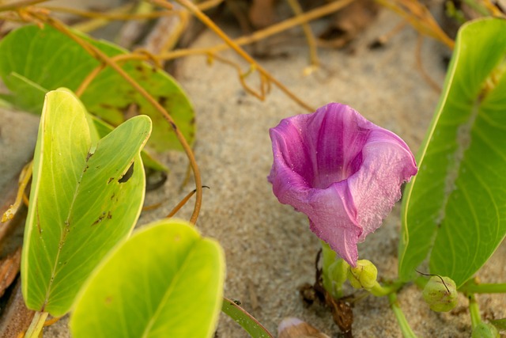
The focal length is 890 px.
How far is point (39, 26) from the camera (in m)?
0.389
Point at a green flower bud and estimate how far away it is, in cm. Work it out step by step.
Pixel: (440, 294)
Edge pixels: (433, 276), (447, 310)
Size in the image = √((447 - 433)² + (310 - 276)²) = 37 px
True size ≈ 1.3 cm
Distance = focal length × true size / size in the image = 890 × 1.3 / 37 = 31.3 cm
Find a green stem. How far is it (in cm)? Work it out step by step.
Pixel: (333, 271)
Edge pixels: (327, 244), (338, 298)
Size in the image = √((338 - 327)² + (298 - 244)²) = 55 px
True size ≈ 2.0 cm
Distance = focal length × true size / size in the image = 890 × 2.0 / 55 = 32.4 cm
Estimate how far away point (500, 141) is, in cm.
36.8
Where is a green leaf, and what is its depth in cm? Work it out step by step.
Pixel: (78, 199)
Edge pixels: (48, 312), (83, 106)
Size in the image = √((83 - 48)² + (312 - 106)²) = 209 px
True size ≈ 6.9 cm
Distance = focal length × true size / size in the image = 890 × 6.9 / 209 = 29.4 cm
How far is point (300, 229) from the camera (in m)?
0.388
